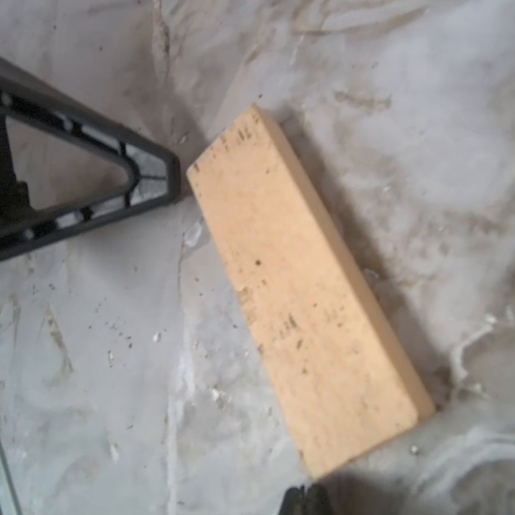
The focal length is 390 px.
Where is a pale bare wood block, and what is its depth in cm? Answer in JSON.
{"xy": [351, 393], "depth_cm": 8.2}
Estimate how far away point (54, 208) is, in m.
0.124
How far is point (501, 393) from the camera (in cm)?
8.1
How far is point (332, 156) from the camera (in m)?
0.109
